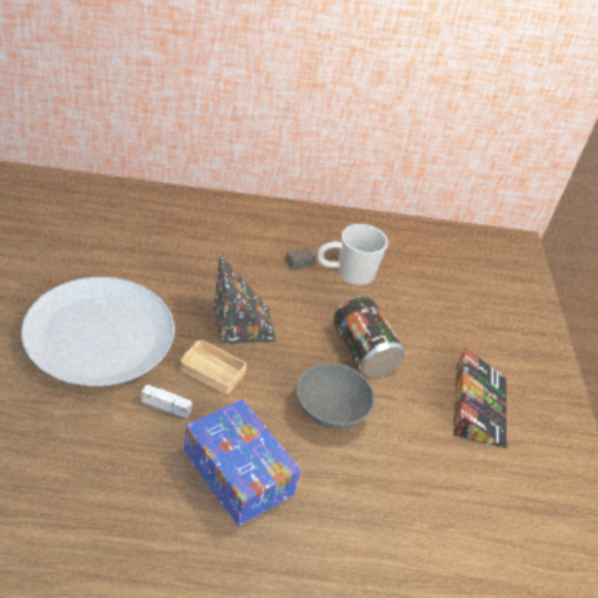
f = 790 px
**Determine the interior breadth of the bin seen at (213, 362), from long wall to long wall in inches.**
2in

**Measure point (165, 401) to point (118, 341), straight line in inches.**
6in

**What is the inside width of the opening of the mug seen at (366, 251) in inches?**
3in

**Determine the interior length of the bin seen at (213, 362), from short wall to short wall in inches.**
3in

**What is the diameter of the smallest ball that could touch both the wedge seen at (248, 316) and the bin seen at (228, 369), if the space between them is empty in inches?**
1in

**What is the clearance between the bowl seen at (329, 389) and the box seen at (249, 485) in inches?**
3in

